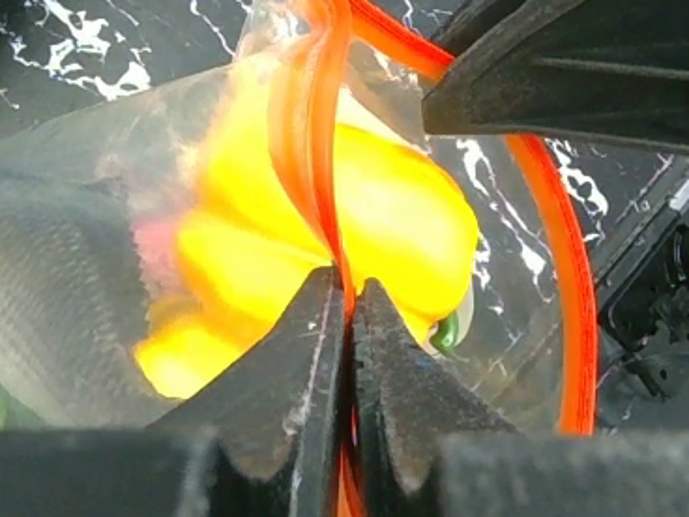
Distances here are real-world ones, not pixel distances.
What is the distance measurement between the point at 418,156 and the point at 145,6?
0.821ft

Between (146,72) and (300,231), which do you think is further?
(146,72)

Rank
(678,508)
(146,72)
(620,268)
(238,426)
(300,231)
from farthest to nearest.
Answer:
(620,268) → (146,72) → (300,231) → (238,426) → (678,508)

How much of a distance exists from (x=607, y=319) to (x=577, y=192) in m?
0.09

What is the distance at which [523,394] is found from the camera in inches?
18.49

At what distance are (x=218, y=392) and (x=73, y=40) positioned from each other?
35.3 centimetres

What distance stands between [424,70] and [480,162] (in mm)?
290

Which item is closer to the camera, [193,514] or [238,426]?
[193,514]

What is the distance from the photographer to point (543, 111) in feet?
0.72

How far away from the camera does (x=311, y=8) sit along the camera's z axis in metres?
0.19

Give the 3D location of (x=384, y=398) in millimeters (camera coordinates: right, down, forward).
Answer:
(4, 15, 90)

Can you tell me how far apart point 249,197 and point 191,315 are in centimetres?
4.3

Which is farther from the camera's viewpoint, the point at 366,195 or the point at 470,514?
the point at 366,195

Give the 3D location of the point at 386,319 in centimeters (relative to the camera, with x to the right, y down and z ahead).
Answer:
(0.6, 0.9, 11.9)

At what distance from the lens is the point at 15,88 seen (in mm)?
381

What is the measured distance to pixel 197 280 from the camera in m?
0.23

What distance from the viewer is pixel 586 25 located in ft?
0.65

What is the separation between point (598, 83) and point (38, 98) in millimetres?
277

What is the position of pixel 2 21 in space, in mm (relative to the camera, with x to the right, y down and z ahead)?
(-166, -115, 386)

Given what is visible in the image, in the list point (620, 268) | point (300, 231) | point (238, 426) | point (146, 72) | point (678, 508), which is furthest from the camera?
point (620, 268)

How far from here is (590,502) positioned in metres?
0.03

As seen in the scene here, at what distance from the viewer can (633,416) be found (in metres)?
0.50

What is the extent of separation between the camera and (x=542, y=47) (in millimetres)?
205
